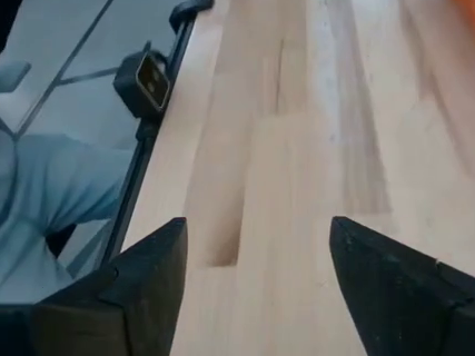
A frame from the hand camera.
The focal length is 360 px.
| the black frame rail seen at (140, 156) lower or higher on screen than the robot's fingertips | higher |
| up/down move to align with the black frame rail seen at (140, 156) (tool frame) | down: 0.05 m |
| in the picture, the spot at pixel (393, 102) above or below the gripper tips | above |
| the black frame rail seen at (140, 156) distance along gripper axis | 0.22 m |
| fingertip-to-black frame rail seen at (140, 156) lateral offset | left: 0.09 m |
